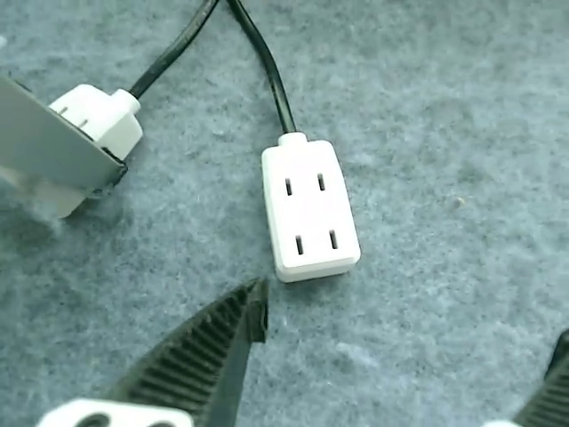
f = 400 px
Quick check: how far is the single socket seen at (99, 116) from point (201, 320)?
9.6 cm.
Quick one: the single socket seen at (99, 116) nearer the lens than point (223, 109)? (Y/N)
Y.
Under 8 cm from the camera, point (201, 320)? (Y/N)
N.
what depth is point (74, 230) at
15.8 cm.
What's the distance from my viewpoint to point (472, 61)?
19.0 cm.
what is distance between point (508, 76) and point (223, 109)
13.3 cm.
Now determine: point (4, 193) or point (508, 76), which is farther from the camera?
Point (508, 76).
